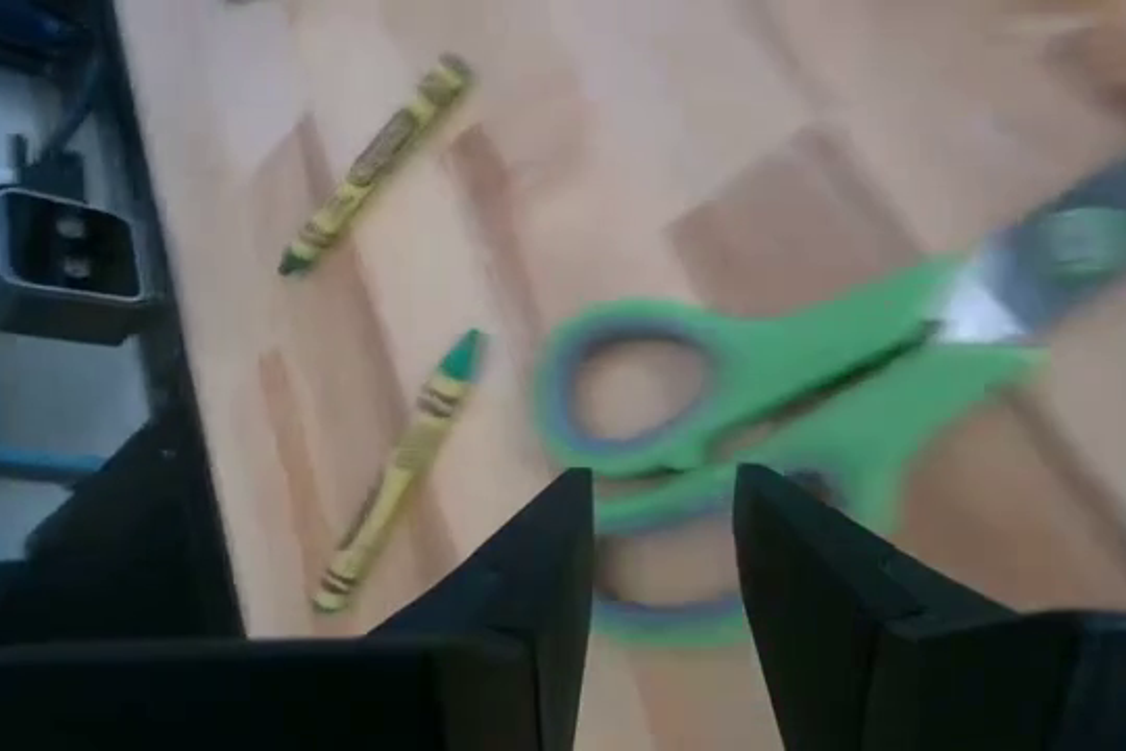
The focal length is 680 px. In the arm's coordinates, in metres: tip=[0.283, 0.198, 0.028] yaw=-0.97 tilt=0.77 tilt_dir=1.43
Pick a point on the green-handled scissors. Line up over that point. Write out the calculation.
Green-handled scissors: pixel (928, 330)
Where the gripper would land: (751, 488)
Offset right in the image ≈ 0.036 m
Offset up in the image ≈ 0.028 m
Image right, in the arm's axes = (cos(yaw), sin(yaw)) = (cos(-0.97), sin(-0.97)) = (0.565, -0.825)
Image up, in the arm's axes = (-sin(yaw), cos(yaw)) = (0.825, 0.565)
Move = offset right * image right + offset up * image up = 0.036 * (0.565, -0.825) + 0.028 * (0.825, 0.565) = (0.043, -0.014) m
Target = tip + move = (0.283, 0.198) + (0.043, -0.014) = (0.326, 0.184) m
Length of the move = sqrt(0.043^2 + (-0.014)^2) = 0.045 m
Lined up already (within 0.02 m)? 0.045 >= 0.02, so no
